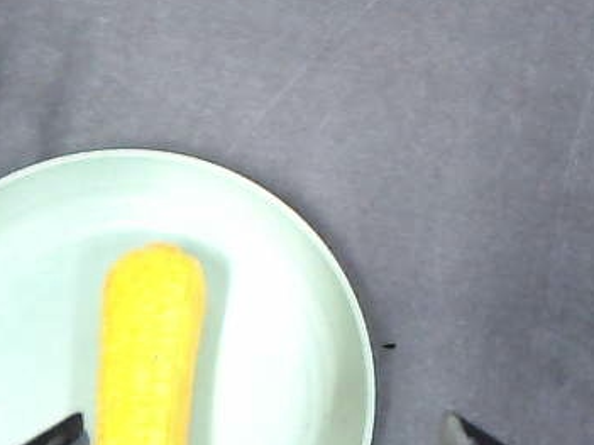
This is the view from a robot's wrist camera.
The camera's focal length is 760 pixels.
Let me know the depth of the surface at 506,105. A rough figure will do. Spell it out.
thirty-seven centimetres

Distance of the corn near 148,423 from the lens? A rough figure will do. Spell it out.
twenty-six centimetres

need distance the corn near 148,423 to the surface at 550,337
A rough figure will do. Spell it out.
seventeen centimetres

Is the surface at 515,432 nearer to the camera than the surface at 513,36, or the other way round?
the surface at 515,432

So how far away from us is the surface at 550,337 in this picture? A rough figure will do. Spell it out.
thirty-three centimetres

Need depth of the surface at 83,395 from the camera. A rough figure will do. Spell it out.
thirty centimetres

